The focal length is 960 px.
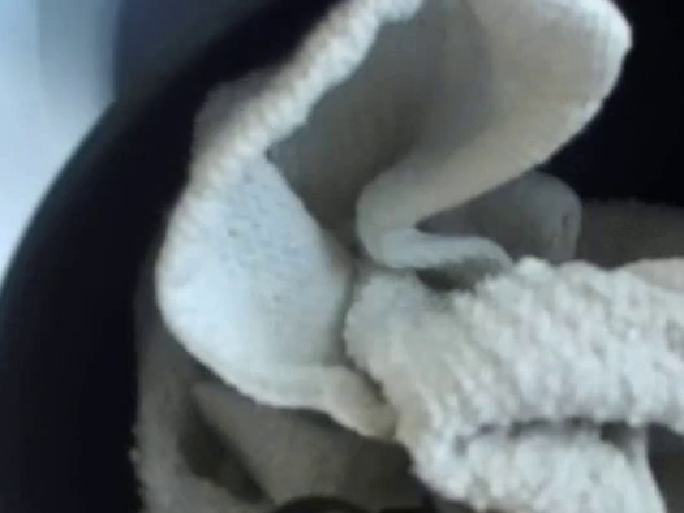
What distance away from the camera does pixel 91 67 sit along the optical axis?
15.8cm

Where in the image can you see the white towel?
[579,360]

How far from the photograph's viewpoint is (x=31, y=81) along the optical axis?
0.159m

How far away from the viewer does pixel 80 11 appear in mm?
152

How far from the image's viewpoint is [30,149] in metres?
0.167
